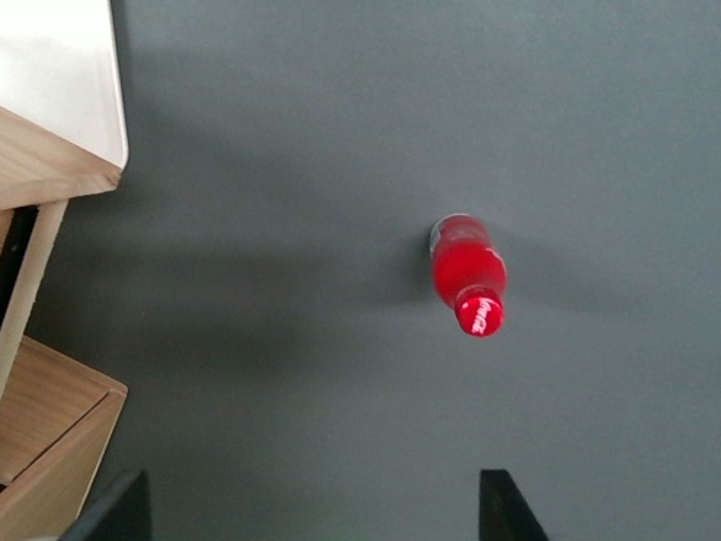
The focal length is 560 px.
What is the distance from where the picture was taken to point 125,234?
53.9 cm

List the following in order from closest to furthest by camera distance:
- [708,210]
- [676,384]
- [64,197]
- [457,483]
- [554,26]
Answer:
[64,197] → [554,26] → [708,210] → [676,384] → [457,483]

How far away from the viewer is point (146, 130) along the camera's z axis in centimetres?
50.8

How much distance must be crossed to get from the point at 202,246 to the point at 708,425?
524 mm

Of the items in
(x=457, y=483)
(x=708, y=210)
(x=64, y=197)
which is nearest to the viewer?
(x=64, y=197)

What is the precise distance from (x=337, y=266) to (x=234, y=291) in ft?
0.347

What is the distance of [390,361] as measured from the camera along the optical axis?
0.556m

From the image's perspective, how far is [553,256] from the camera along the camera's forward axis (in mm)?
514

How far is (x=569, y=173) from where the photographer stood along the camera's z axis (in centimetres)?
49.3

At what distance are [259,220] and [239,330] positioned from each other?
11.6 centimetres

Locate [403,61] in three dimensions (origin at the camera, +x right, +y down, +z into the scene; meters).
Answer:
(0.036, -0.175, 0.476)

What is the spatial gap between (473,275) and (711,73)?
0.917 feet

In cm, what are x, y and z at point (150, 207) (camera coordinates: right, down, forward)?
(-20.0, -6.0, 52.9)

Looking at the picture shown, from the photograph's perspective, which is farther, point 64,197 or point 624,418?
point 624,418

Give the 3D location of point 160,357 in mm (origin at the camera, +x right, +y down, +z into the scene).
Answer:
(-209, 90, 575)

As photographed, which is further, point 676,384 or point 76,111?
point 676,384

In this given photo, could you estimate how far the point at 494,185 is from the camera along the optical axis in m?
0.500

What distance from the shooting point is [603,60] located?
46.5 cm

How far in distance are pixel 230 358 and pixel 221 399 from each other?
50mm

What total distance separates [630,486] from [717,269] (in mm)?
238

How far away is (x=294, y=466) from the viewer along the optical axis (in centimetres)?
60.1

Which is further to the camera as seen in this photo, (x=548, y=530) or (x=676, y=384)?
(x=548, y=530)

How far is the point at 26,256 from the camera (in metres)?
0.321
